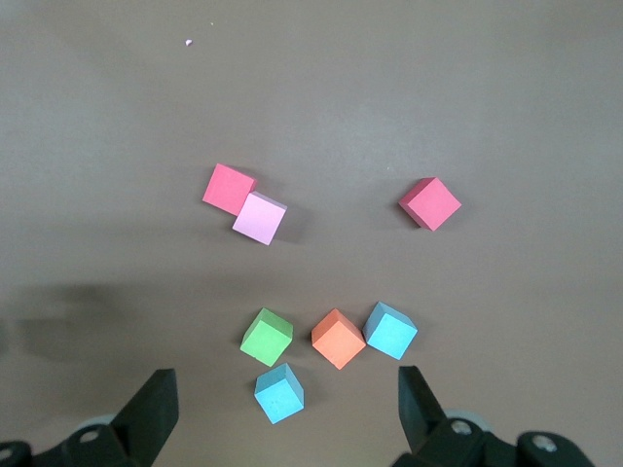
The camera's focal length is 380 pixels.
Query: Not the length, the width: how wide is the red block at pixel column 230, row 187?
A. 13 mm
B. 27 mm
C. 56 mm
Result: C
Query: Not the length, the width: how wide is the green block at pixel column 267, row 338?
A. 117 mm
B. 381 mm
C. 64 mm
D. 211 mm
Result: C
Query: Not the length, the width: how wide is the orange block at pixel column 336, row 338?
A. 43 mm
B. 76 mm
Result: B
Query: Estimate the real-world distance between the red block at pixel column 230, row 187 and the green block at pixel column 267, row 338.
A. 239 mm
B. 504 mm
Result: A
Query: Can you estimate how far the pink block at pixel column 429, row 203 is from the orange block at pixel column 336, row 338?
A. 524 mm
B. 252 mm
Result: B
